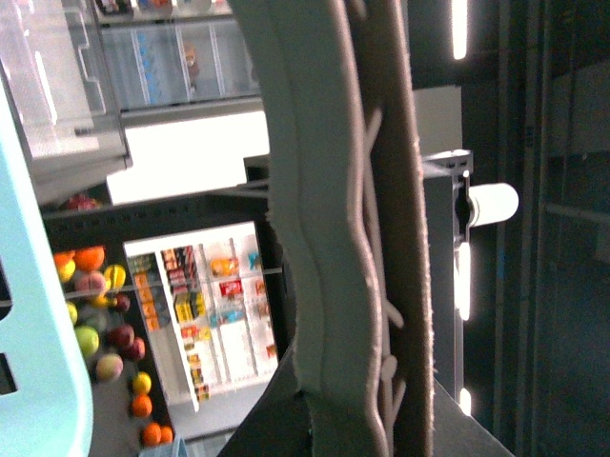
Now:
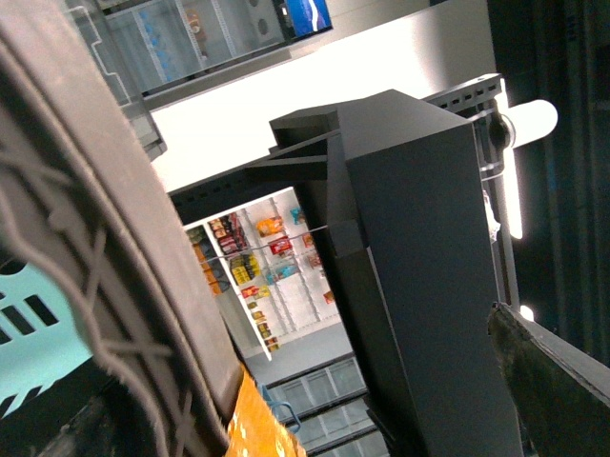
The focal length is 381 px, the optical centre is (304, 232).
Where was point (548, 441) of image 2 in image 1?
on the gripper
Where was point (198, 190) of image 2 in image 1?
[152, 207]
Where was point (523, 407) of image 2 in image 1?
on the gripper
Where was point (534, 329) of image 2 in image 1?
on the gripper
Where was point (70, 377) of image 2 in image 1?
on the gripper
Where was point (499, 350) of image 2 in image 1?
on the gripper
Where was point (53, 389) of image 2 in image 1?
on the gripper
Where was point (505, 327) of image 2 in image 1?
on the gripper
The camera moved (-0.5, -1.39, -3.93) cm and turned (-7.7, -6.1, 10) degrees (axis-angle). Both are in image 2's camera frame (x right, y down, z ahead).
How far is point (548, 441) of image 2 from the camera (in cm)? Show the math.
Match in image 1: it moves with the camera, so can't triangulate
Estimated depth: about 7.9 cm
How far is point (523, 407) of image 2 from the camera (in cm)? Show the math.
Match in image 1: it moves with the camera, so can't triangulate
Estimated depth: about 8.6 cm
